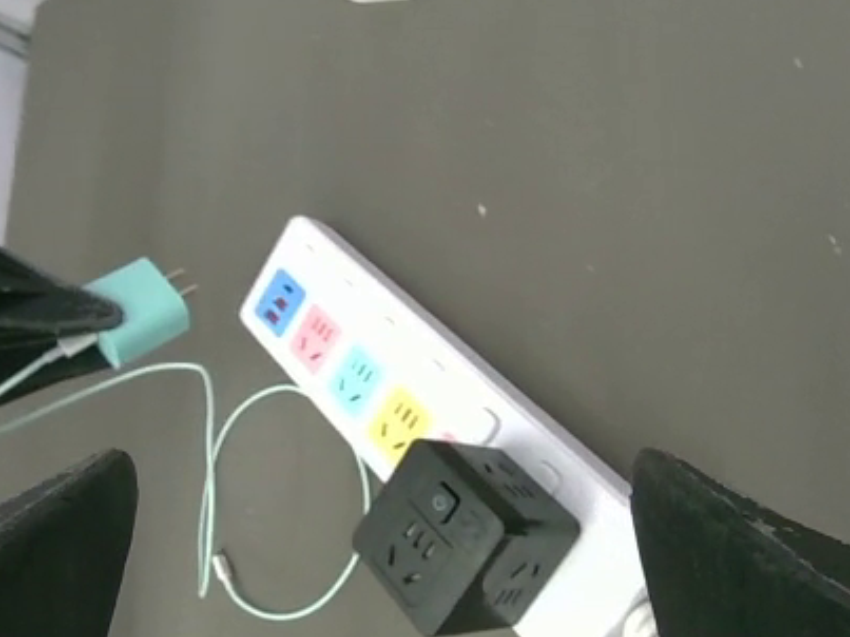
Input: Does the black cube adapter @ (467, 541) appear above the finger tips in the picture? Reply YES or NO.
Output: NO
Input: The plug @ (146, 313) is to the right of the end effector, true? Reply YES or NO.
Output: NO
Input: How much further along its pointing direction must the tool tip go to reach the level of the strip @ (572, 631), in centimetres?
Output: 5.3 cm
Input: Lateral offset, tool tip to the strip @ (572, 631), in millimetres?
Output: right: 76 mm
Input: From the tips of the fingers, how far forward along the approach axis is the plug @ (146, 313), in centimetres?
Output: 19.8 cm
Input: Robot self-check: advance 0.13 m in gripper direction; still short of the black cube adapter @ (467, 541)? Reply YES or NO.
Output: NO
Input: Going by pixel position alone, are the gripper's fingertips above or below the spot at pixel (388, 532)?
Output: above
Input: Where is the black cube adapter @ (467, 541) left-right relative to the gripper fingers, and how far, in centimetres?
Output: right: 2.9 cm
